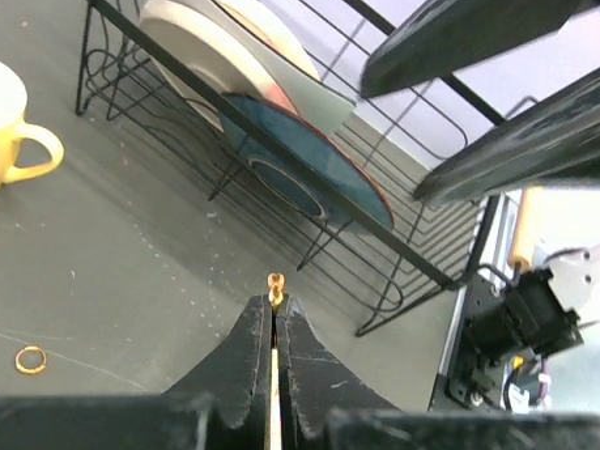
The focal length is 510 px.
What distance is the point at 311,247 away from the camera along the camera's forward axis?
23.36 inches

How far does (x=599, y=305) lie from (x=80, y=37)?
2.068ft

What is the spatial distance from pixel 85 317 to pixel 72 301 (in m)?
0.018

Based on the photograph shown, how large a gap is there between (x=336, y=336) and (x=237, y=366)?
1.526 feet

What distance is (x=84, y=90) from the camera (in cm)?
55.8

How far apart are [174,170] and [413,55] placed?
471mm

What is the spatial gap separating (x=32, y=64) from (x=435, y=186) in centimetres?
56.0

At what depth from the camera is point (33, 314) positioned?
0.405 meters

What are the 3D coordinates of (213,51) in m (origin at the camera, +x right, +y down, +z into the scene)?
(-0.074, -0.148, 0.438)

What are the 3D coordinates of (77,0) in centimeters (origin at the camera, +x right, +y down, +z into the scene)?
(-27.8, -28.1, 63.0)

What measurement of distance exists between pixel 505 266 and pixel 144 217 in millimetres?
508

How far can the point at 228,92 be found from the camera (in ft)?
1.540

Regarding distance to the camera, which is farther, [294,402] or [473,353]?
[473,353]

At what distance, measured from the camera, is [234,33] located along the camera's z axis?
1.396 ft

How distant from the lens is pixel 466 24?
0.116 meters

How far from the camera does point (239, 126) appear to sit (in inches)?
17.06

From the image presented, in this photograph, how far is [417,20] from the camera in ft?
0.383

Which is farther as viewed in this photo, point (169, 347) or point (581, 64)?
point (581, 64)

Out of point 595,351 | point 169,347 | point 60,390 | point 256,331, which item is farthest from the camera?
point 595,351

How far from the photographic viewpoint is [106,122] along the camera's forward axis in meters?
0.549

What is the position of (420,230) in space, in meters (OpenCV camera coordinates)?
(0.163, 0.009, 0.706)

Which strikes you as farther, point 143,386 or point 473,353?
point 473,353

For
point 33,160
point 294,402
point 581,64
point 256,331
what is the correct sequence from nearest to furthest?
point 294,402 → point 256,331 → point 33,160 → point 581,64
